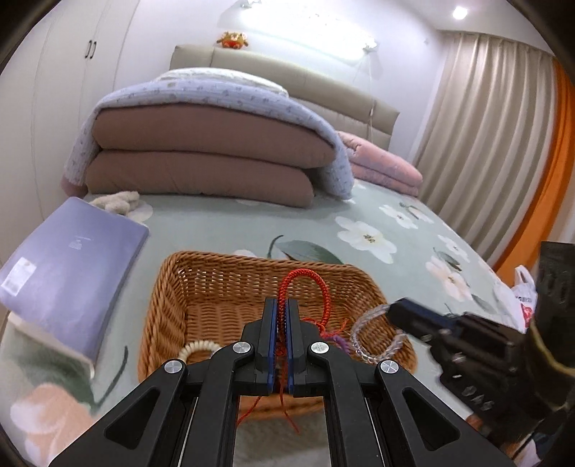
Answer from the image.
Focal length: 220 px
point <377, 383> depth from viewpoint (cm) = 6.3
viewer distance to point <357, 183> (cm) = 106.8
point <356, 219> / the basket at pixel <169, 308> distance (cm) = 59.1
